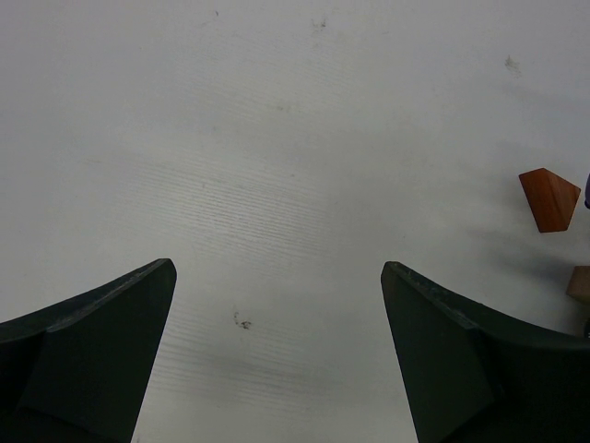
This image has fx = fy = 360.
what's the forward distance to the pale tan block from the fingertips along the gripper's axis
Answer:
~3.5 in
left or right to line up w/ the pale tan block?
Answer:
right
